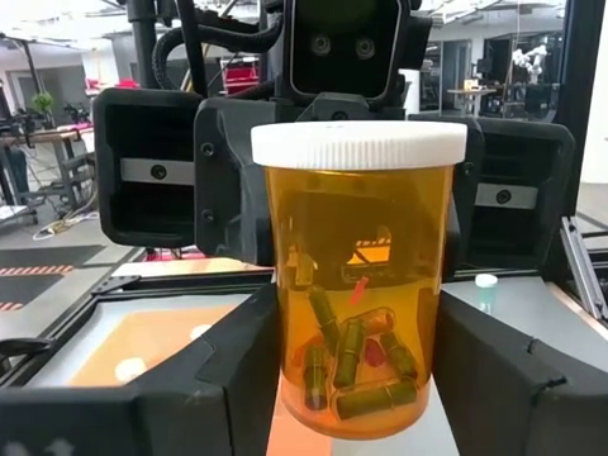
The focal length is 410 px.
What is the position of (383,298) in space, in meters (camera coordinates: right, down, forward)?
(0.016, 0.014, 0.083)

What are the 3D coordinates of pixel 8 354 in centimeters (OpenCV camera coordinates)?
(-37.1, 15.9, 52.2)

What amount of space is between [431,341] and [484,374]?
2.0 centimetres

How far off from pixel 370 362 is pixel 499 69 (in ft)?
18.962

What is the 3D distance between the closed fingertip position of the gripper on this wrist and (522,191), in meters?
0.101

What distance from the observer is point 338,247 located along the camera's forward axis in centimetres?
8.0

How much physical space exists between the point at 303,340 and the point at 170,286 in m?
0.656

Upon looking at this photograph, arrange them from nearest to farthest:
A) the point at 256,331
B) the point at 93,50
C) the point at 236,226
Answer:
the point at 256,331 < the point at 236,226 < the point at 93,50

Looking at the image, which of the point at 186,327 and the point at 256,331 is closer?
the point at 256,331

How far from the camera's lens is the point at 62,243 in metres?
3.425

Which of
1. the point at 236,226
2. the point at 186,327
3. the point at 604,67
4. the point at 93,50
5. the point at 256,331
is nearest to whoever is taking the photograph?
the point at 256,331

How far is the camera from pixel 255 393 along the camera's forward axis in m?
0.074

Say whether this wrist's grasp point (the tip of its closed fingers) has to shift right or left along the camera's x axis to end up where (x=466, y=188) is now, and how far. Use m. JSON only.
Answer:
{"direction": "right", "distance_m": 0.047}

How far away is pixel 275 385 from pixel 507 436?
4.8 cm

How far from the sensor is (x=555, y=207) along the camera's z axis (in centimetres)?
16.3

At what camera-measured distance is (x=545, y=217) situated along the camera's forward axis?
0.165m

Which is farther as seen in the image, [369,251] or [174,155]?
[174,155]

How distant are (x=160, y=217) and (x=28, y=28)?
5.481 metres

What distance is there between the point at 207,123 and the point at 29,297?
3012 mm

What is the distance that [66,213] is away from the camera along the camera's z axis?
4.130 metres

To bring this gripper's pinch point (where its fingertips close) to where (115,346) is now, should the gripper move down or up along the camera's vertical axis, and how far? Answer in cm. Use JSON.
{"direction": "down", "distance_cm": 11.3}

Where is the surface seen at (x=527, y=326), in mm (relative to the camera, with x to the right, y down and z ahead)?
(290, 127, 517)

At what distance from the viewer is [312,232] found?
81mm

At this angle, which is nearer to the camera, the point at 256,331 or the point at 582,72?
the point at 256,331

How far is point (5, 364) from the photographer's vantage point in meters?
0.523

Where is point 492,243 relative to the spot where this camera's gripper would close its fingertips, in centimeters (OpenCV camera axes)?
(6.9, -1.3, 6.8)

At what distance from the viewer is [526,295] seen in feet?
1.920
